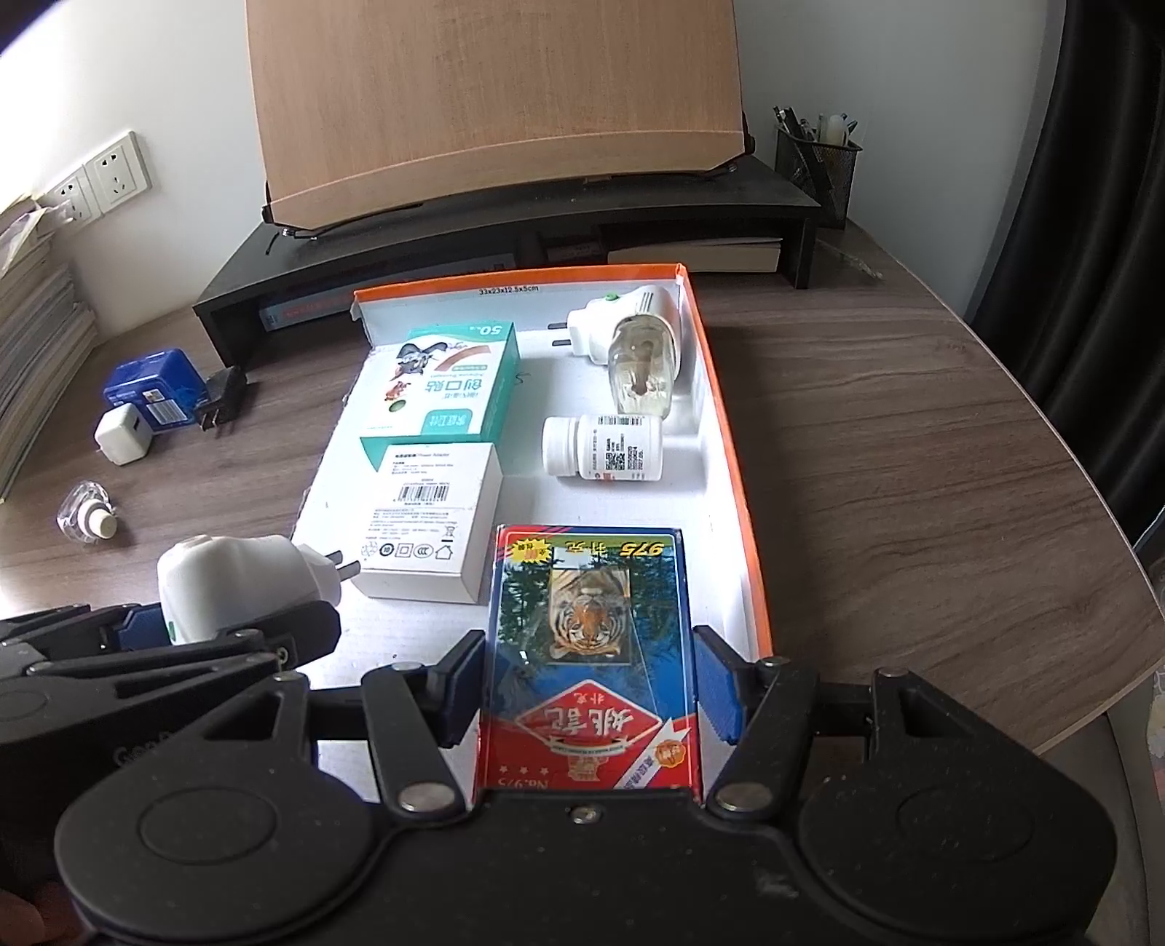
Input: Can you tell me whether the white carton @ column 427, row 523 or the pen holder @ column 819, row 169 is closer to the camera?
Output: The closer one is the white carton.
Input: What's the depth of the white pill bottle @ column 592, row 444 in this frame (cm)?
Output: About 25.4 centimetres from the camera.
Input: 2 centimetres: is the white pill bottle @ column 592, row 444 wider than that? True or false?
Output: true
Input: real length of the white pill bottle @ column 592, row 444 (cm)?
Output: Maybe 5.7 centimetres.
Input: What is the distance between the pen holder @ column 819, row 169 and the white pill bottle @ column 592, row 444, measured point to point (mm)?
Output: Somewhere around 425 millimetres.
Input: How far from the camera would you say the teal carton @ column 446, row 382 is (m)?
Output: Roughly 0.285 metres.
